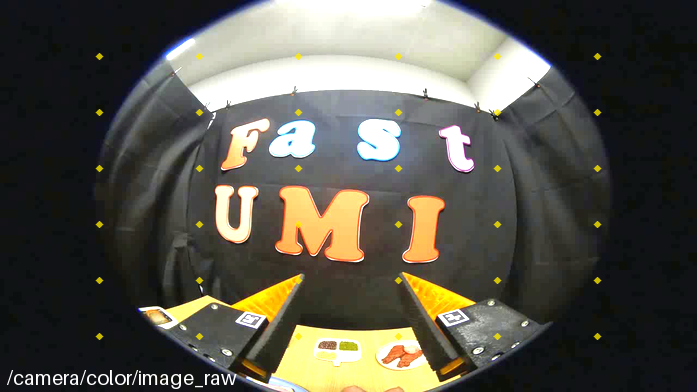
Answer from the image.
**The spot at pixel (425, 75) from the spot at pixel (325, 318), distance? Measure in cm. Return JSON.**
{"estimate_cm": 203.4}

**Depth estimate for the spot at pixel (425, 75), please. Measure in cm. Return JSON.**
{"estimate_cm": 106.0}

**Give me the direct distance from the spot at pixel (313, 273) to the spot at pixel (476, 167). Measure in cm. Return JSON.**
{"estimate_cm": 89.7}

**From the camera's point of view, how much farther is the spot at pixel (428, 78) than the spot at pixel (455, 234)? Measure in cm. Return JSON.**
{"estimate_cm": 42.3}

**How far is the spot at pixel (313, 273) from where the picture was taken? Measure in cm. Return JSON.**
{"estimate_cm": 65.4}

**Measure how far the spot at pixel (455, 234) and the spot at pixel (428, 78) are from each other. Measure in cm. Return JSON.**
{"estimate_cm": 146.0}

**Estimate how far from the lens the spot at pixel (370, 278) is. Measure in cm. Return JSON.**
{"estimate_cm": 62.9}

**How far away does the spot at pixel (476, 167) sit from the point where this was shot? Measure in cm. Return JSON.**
{"estimate_cm": 67.1}

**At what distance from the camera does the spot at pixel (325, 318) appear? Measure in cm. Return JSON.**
{"estimate_cm": 61.5}

